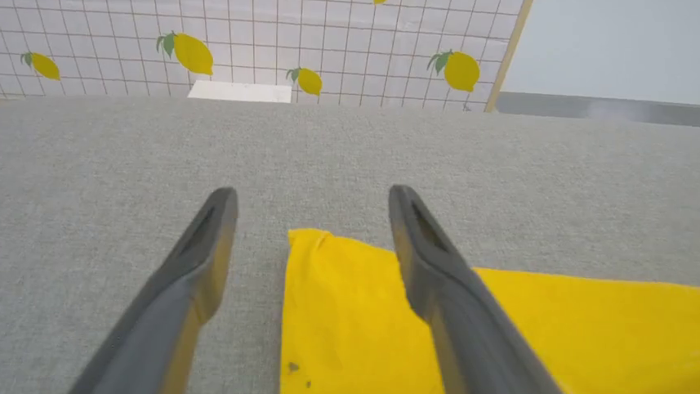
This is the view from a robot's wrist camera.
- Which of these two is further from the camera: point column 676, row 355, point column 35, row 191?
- Point column 35, row 191
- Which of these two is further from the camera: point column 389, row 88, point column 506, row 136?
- Point column 389, row 88
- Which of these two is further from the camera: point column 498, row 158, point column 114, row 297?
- Point column 498, row 158
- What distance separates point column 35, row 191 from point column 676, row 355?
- 38.4 centimetres
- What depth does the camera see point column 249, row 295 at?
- 20.9 centimetres
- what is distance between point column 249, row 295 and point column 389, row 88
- 79.0 centimetres
